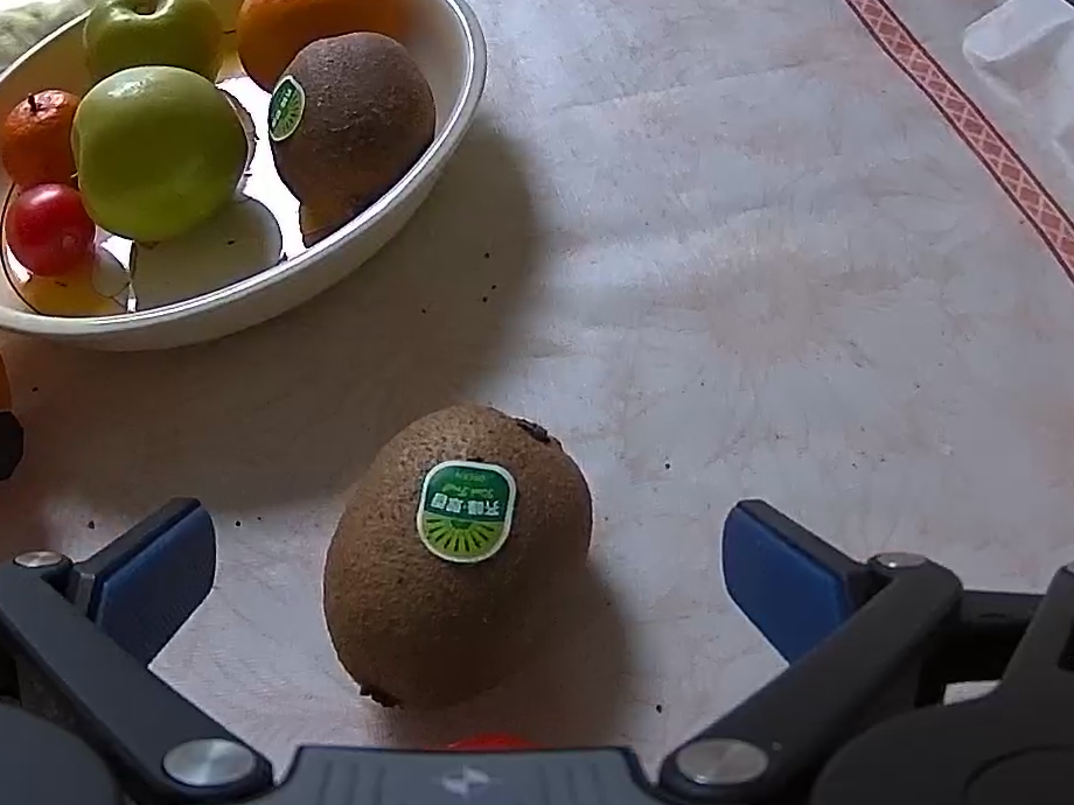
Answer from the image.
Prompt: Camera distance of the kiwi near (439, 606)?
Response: In camera coordinates, the kiwi near (439, 606) has a depth of 154 mm.

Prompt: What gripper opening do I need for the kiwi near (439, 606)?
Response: The real-world width of the kiwi near (439, 606) is close to 48 mm.

